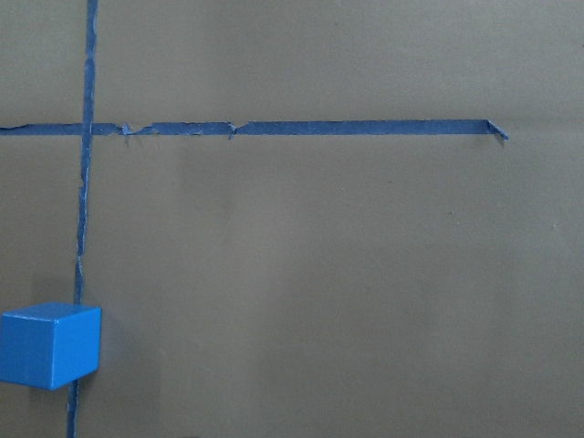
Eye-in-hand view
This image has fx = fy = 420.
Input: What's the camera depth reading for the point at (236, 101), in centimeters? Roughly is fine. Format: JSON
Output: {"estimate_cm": 32}
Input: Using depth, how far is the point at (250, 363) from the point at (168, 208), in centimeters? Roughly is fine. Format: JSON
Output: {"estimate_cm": 13}
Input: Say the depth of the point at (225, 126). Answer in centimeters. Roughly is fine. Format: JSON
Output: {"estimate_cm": 32}
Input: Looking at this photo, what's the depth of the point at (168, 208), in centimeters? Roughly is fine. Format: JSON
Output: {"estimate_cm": 33}
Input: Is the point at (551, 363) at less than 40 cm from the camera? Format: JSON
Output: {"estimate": true}
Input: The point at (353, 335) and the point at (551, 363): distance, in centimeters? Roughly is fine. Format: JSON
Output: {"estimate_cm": 13}
